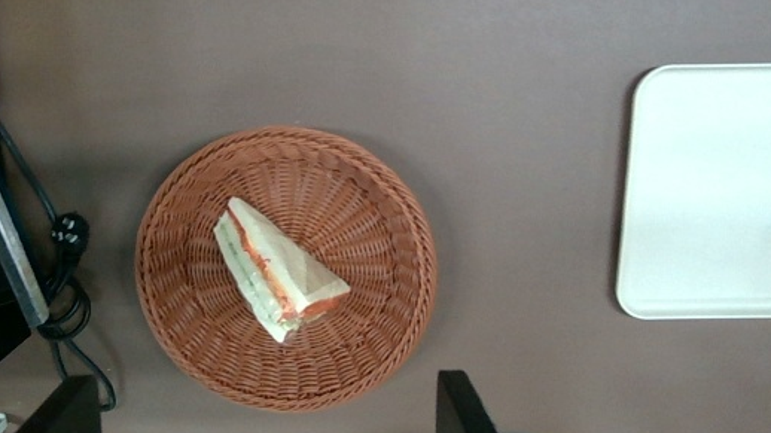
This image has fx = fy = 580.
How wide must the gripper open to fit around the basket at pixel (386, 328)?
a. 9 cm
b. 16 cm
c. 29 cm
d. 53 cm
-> c
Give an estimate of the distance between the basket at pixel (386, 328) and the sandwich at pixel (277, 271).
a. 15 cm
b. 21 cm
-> a
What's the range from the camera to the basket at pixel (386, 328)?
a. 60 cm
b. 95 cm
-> a
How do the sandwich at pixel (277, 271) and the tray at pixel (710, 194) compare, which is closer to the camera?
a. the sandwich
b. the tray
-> a
